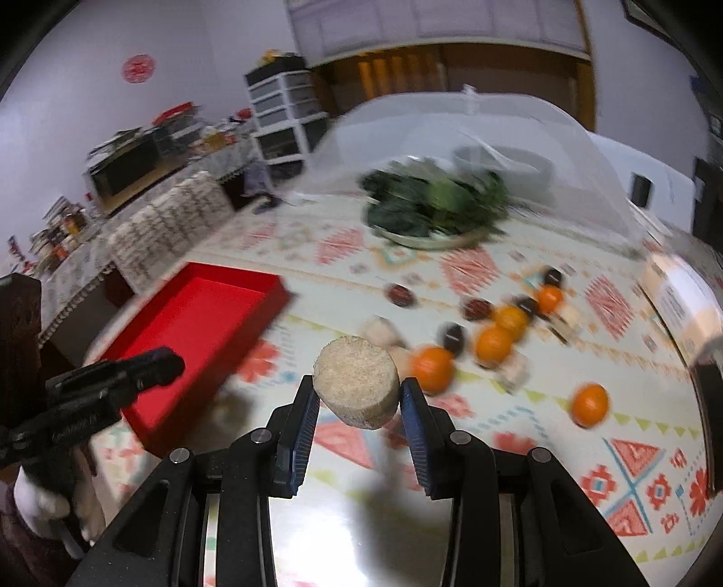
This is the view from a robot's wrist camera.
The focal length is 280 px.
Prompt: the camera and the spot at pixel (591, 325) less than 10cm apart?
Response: No

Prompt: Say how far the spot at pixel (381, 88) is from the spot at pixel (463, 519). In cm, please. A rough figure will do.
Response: 177cm

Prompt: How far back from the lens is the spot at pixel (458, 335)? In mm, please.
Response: 212mm

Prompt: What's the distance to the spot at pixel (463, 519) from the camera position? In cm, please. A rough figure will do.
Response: 4cm

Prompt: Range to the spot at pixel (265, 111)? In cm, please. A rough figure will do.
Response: 122cm

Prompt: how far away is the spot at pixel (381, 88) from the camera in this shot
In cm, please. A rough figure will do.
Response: 121cm

